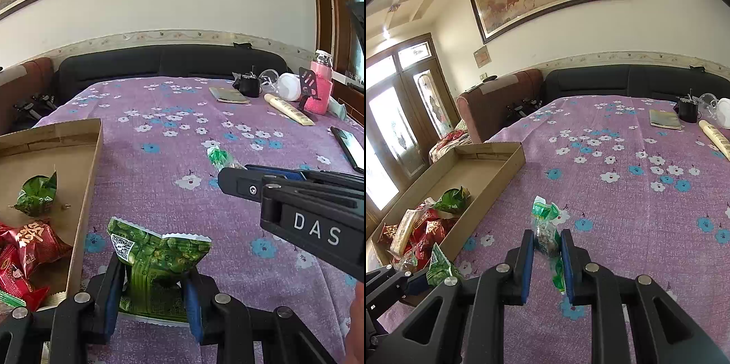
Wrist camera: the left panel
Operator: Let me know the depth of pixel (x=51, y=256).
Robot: Pixel (x=51, y=256) appears at a camera distance of 12.6 centimetres.
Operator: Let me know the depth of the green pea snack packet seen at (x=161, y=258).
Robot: The green pea snack packet seen at (x=161, y=258) appears at a camera distance of 9.1 centimetres.
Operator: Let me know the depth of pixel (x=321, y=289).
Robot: Pixel (x=321, y=289) appears at a camera distance of 13.3 centimetres.
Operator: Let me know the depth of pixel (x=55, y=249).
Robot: Pixel (x=55, y=249) appears at a camera distance of 13.1 centimetres.
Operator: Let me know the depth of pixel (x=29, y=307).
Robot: Pixel (x=29, y=307) appears at a camera distance of 9.2 centimetres.
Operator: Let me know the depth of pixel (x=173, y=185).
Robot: Pixel (x=173, y=185) appears at a camera distance of 22.6 centimetres.
